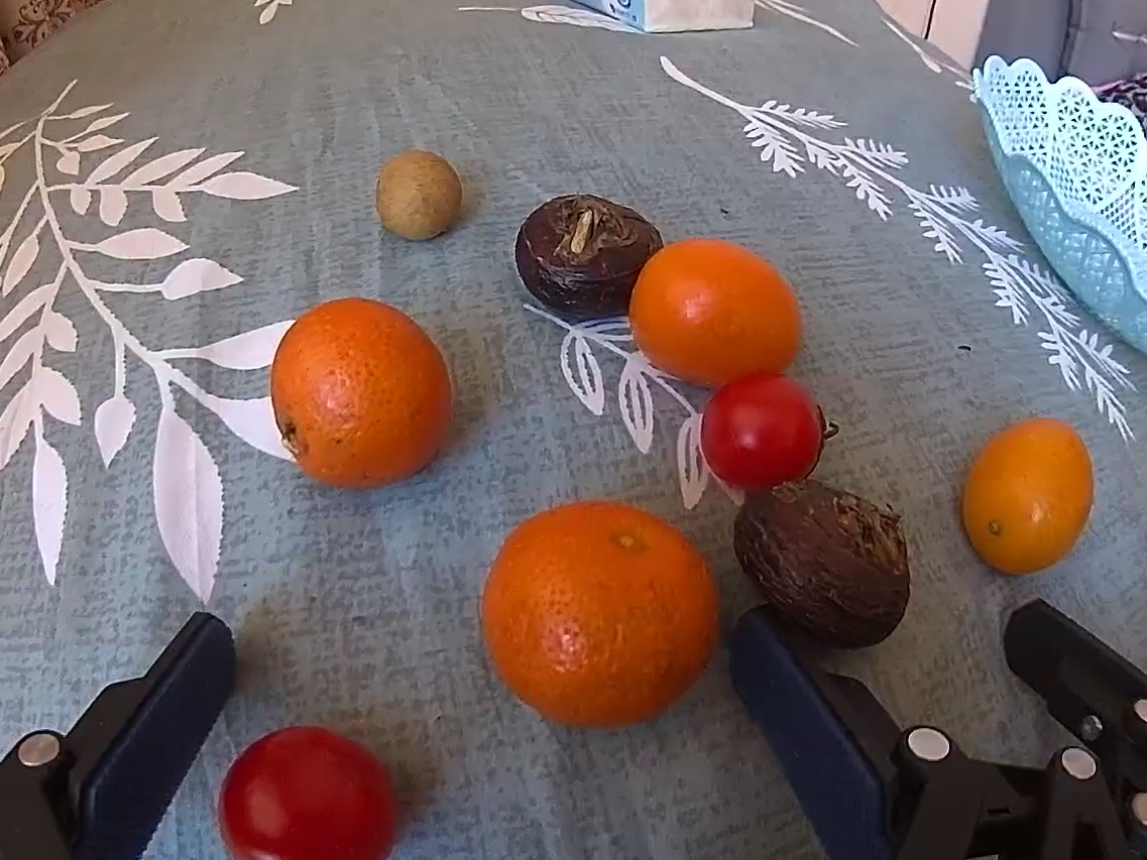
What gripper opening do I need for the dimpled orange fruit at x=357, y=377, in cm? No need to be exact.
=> 4 centimeters.
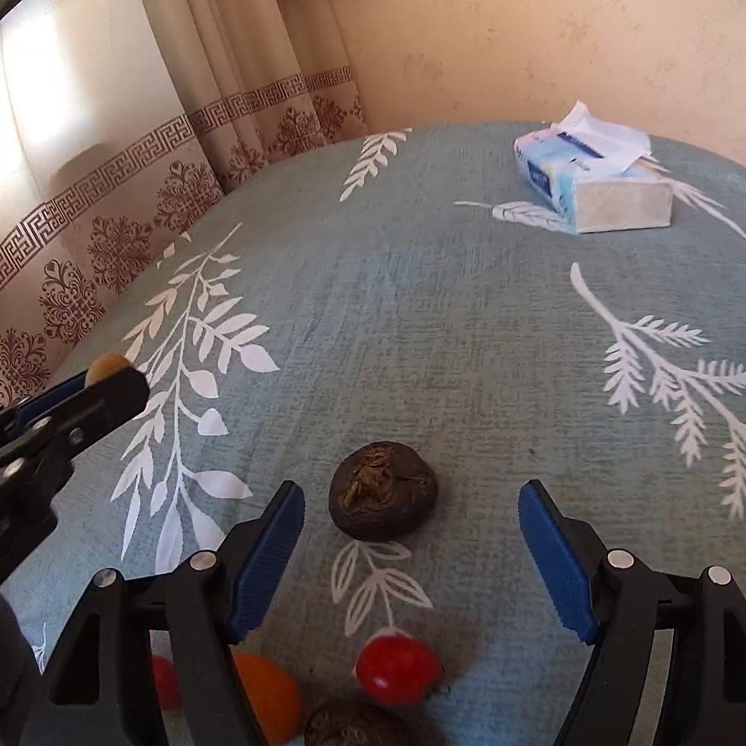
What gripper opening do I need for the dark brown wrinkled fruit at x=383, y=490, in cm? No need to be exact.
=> 4 centimeters.
